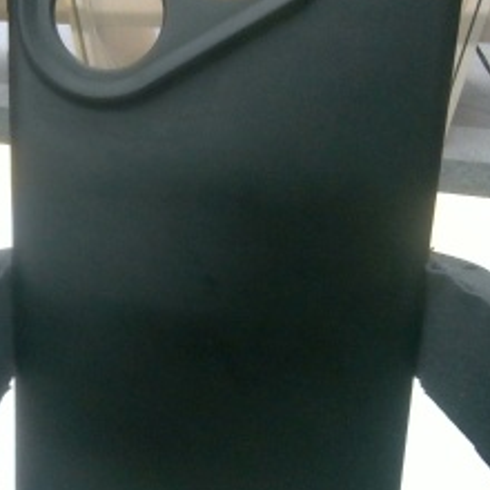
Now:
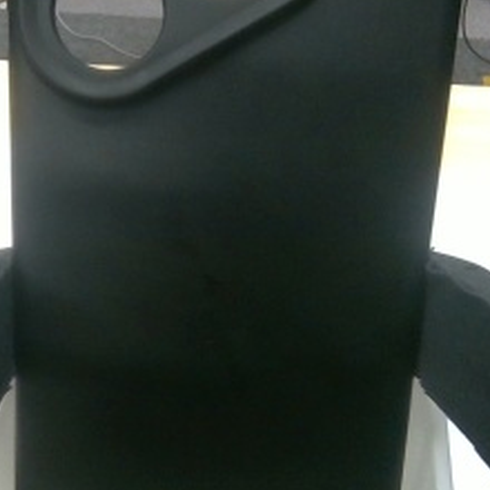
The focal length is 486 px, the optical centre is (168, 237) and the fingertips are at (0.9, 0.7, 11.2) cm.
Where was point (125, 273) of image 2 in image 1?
[295, 256]
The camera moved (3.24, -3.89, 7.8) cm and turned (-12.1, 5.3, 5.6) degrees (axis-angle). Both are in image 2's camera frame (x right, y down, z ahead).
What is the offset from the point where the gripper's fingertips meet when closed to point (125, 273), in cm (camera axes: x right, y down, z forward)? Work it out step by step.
In image 1: (295, 256)
Lens distortion: small
Corrected for the turn = (295, 256) rotated by (12.1, -5.3, -5.6) degrees = (246, 143)
Shift in y = 143 − 273 = -130 px
Pixels from centre = 143 − 237 = -94 px
Depth = (focal length × move down − pixels from centre × move ahead) ÷ shift = (486 × (-3.89) − (-94) × 7.8) ÷ (-130) = (-1890.54 − (-733.2)) ÷ (-130) = -1157.34 ÷ (-130) = 8.9 cm
Right of the camera = (x − centre x) × depth ÷ focal length = (125 − 168) × 8.9 ÷ 486 = -0.8 cm
Down from the camera = (y − centre y) × depth ÷ focal length = (273 − 237) × 8.9 ÷ 486 = 0.7 cm
From the fingertips = (right, down, depth) − fingertips = (-0.8, 0.7, 8.9) − (0.9, 0.7, 11.2) = (-1.7, 0.0, -2.3) cm
Between the fingers? yes
